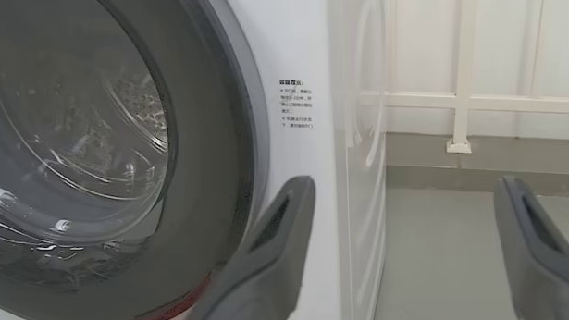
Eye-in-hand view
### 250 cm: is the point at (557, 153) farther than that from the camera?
No.

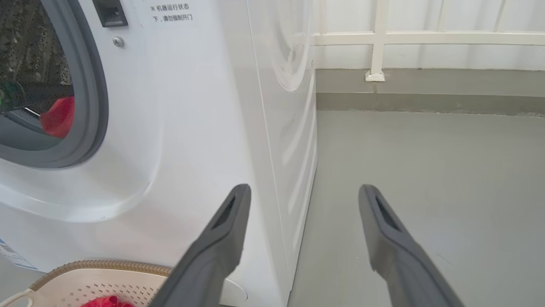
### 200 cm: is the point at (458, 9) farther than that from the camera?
No.

